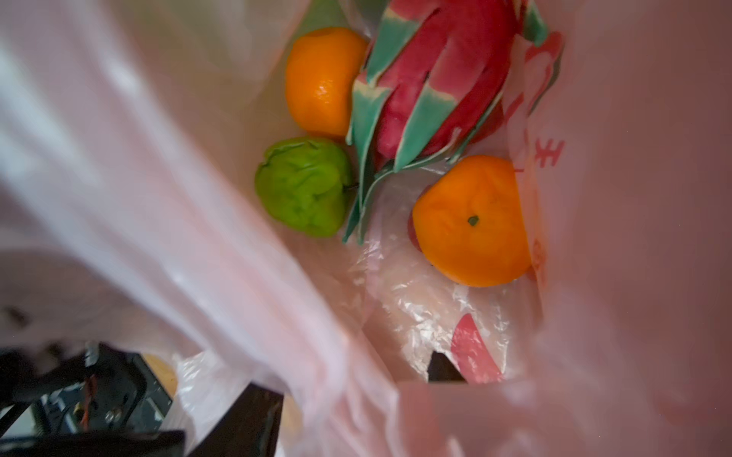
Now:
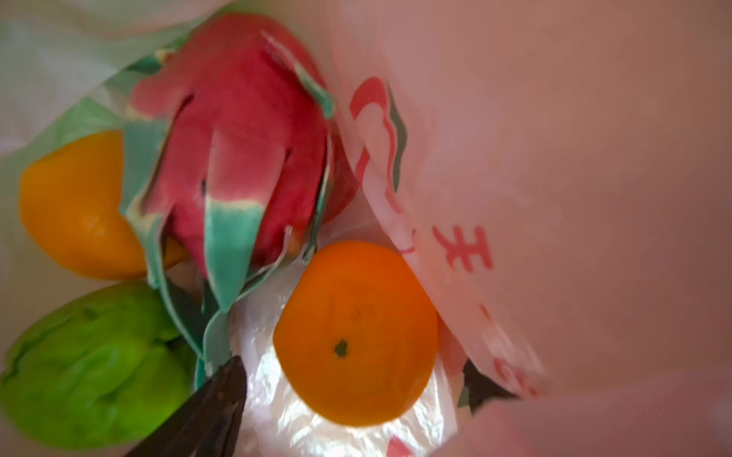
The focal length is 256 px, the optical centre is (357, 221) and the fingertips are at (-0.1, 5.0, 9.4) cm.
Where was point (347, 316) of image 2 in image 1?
[484, 199]
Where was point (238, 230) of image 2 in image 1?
[434, 114]
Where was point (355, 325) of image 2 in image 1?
[486, 211]
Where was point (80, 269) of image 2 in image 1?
[304, 118]
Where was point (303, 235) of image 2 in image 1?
[459, 141]
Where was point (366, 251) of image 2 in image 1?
[500, 164]
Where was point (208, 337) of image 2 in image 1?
[372, 190]
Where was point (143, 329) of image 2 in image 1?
[340, 167]
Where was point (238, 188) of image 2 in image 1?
[447, 84]
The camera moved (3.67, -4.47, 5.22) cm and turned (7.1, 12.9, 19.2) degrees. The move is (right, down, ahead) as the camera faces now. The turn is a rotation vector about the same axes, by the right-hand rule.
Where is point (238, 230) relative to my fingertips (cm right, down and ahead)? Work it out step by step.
Same point in image 1: (434, 114)
Lens distortion: small
With the camera's turn undone = (434, 114) rotated by (-7.1, -12.9, -19.2) degrees = (342, 143)
Shift in x = 342 - 238 = 104 px
Pixels from centre = 342 - 357 = -15 px
Depth = (focal length * move right - pixels from centre * move ahead) / shift = (256 * 3.67 - (-15) * 5.22) / 104 = (939.52 - (-78.3)) / 104 = 1017.82 / 104 = 9.8 cm
Right of the camera = (x - centre x) * depth / focal length = (238 - 357) * 9.8 / 256 = -4.6 cm
Down from the camera = (y - centre y) * depth / focal length = (230 - 221) * 9.8 / 256 = 0.3 cm
From the fingertips = (right, down, depth) - fingertips = (-4.6, 0.3, 9.8) - (-0.1, 5.0, 9.4) = (-4.5, -4.7, 0.4) cm
Between the fingers? no
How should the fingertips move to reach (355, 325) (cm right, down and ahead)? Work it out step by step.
Same point in image 1: (486, 211)
Lens distortion: small
With the camera's turn undone = (486, 211) rotated by (-7.1, -12.9, -19.2) degrees = (416, 213)
Shift in y = 213 - 325 = -112 px
Pixels from centre = 213 - 221 = -8 px
Depth = (focal length * move down - pixels from centre * move ahead) / shift = (256 * (-4.47) - (-8) * 5.22) / (-112) = (-1144.32 - (-41.76)) / (-112) = -1102.56 / (-112) = 9.8 cm
Right of the camera: about -0.1 cm
Down from the camera: about 3.8 cm
From the fingertips = (right, down, depth) - fingertips = (-0.1, 3.8, 9.8) - (-0.1, 5.0, 9.4) = (0.0, -1.2, 0.4) cm
Between the fingers? maybe
